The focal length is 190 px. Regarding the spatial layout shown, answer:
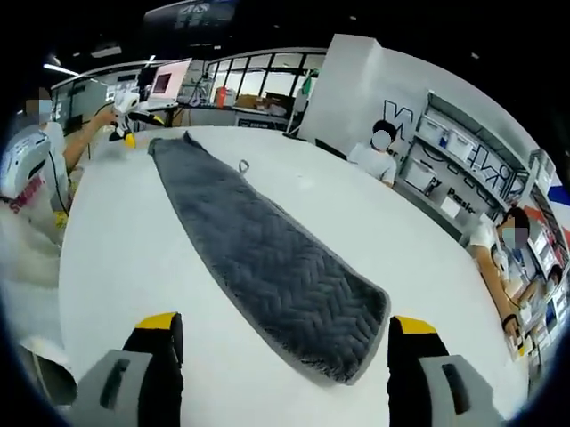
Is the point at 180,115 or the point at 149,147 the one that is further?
the point at 180,115

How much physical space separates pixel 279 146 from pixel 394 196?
1.903 feet

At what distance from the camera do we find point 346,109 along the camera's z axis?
231.7 cm

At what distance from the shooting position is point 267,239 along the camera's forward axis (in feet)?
0.865

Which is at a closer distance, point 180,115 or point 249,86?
point 180,115

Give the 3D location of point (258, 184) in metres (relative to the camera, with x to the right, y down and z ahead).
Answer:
(-0.064, -0.101, 0.421)

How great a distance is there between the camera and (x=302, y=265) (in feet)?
0.802

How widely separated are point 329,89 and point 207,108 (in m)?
1.933

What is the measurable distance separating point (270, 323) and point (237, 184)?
26.6 centimetres

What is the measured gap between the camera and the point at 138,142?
18.82 inches

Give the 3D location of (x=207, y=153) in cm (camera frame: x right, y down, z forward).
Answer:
(-20.6, -19.6, 43.2)

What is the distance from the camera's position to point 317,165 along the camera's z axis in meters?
0.703

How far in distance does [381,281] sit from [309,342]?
18.7 centimetres

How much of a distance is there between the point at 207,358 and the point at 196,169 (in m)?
0.353

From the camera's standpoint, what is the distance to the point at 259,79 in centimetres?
358.4

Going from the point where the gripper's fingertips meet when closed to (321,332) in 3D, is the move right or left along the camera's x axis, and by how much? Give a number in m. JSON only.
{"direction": "right", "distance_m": 0.025}

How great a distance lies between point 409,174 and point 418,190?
0.206 metres

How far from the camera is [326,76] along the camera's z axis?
7.505 feet

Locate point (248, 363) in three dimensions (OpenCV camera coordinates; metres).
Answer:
(-0.035, 0.123, 0.135)

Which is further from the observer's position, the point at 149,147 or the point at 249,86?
the point at 249,86

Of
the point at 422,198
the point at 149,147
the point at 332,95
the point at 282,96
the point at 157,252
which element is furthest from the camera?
the point at 282,96

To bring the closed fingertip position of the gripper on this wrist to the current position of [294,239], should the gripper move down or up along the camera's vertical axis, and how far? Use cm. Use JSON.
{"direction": "up", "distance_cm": 3.8}

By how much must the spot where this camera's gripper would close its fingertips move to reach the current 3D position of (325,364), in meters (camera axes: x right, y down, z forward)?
(0.023, 0.065, 0.003)

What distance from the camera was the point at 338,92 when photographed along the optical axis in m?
2.283

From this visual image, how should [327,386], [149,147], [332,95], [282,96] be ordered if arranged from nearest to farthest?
[327,386], [149,147], [332,95], [282,96]

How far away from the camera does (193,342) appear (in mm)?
134

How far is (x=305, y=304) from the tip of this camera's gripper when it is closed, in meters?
0.076
